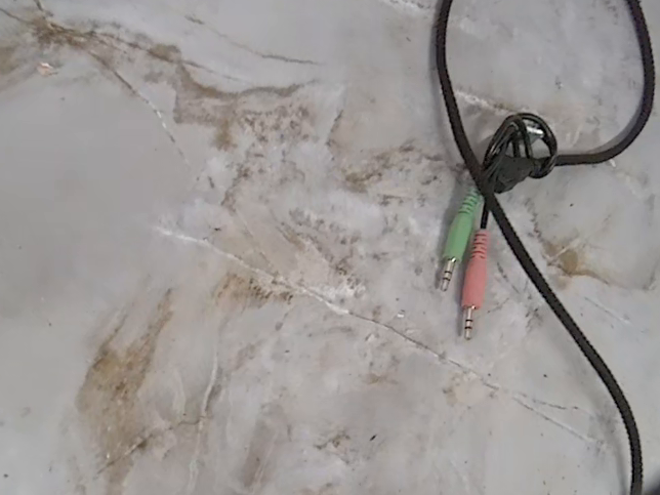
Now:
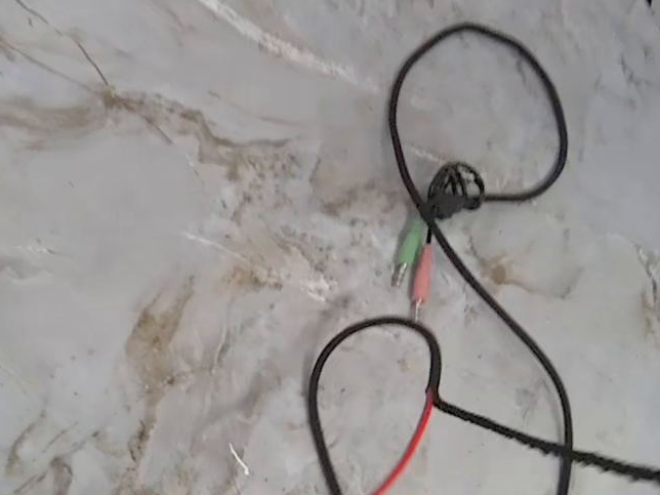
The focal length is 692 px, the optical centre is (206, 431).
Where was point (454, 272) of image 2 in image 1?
[514, 262]
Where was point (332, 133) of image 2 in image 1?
[358, 74]
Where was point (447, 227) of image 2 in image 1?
[507, 201]
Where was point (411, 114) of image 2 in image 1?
[461, 43]
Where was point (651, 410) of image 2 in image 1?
out of view
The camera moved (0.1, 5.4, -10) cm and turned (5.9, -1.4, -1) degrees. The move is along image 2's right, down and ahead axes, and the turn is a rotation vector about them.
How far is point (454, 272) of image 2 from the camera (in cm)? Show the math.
In image 1: (514, 262)
Lens distortion: small, but non-square pixels can throw off triangulation
Estimated depth ≈ 42.8 cm
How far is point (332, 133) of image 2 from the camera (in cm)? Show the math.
In image 1: (358, 74)
Lens distortion: small, but non-square pixels can throw off triangulation
Estimated depth ≈ 41.9 cm
